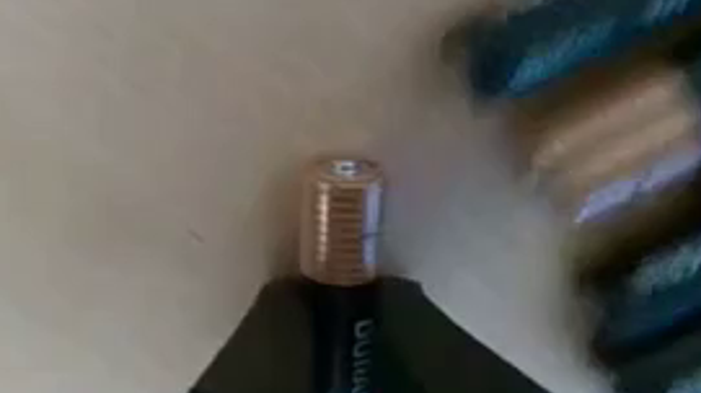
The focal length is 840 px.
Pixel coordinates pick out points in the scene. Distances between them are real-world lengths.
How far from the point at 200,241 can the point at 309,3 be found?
34 millimetres

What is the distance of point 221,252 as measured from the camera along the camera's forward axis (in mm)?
111

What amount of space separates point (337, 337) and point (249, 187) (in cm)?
2.2

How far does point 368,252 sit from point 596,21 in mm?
37

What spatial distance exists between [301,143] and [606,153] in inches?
1.44

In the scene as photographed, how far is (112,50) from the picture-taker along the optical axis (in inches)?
3.88

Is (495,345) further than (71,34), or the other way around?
(495,345)

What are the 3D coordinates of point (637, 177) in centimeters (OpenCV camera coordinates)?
(3.3, -0.2, 10.3)

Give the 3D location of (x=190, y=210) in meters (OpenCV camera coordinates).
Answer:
(-0.021, 0.002, 0.108)

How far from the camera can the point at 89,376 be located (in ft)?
0.381

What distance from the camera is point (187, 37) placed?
0.099 m

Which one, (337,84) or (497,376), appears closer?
(497,376)

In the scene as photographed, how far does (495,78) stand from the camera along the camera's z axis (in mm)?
99

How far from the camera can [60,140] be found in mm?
102

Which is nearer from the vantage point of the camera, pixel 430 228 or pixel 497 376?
pixel 497 376

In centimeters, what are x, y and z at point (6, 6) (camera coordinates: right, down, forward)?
(-4.1, -2.2, 9.5)

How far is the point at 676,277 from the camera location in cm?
11.0

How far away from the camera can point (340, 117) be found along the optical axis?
0.347ft

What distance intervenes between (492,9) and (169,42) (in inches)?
1.52

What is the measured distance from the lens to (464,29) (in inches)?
4.02
